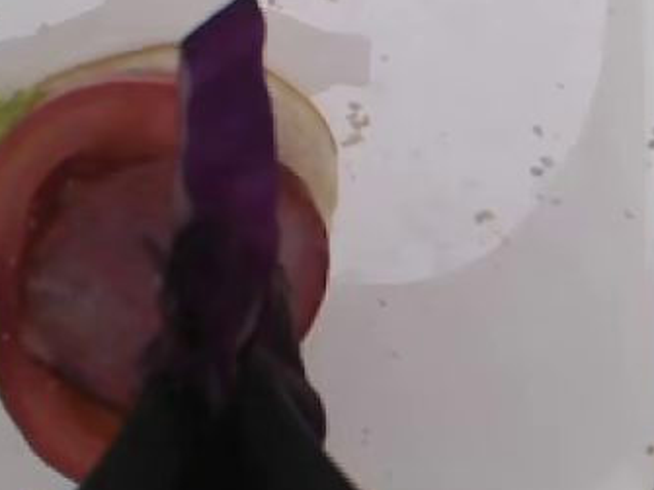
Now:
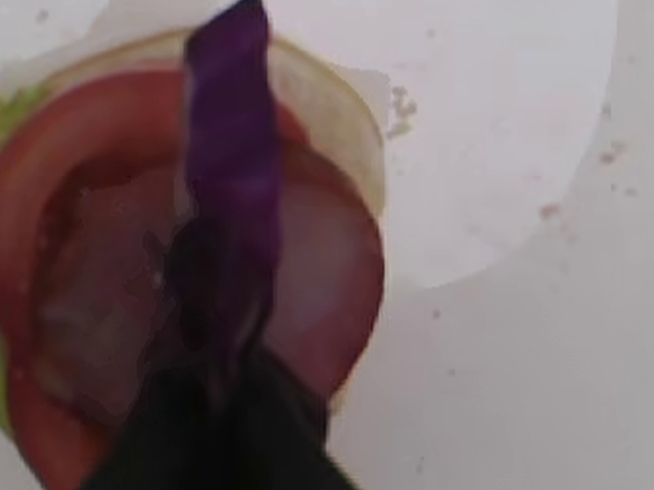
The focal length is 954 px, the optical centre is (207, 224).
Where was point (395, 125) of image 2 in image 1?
[349, 136]
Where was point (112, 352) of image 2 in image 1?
[88, 323]
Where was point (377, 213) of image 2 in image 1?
[327, 215]
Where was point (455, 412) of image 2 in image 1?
[395, 392]
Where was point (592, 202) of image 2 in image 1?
[523, 211]
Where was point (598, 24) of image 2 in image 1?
[534, 54]
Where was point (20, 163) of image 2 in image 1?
[16, 154]
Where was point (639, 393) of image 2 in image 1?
[559, 382]
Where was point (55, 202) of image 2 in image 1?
[45, 190]
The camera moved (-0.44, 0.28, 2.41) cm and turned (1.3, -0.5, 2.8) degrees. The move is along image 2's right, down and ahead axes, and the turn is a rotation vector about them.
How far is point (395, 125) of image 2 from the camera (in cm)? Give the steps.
Match in image 1: (349, 136)
Lens distortion: small
Corrected for the turn = (349, 136) rotated by (-1.3, 0.5, -2.8) degrees = (353, 151)
Shift in x = 353 - 395 = -42 px
Pixels from centre = 353 - 207 = 146 px
Depth = (focal length * move right - pixels from centre * move ahead) / shift = (954 * (-0.44) - 146 * 2.41) / (-42) = (-419.76 - 351.86) / (-42) = -771.62 / (-42) = 18.4 cm
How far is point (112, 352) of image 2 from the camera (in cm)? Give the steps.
Match in image 1: (88, 323)
Lens distortion: small
Corrected for the turn = (88, 323) rotated by (-1.3, 0.5, -2.8) degrees = (102, 350)
Shift in x = 102 - 112 = -10 px
Pixels from centre = 102 - 207 = -105 px
Depth = (focal length * move right - pixels from centre * move ahead) / shift = (954 * (-0.44) - (-105) * 2.41) / (-10) = (-419.76 - (-253.05)) / (-10) = -166.71 / (-10) = 16.7 cm
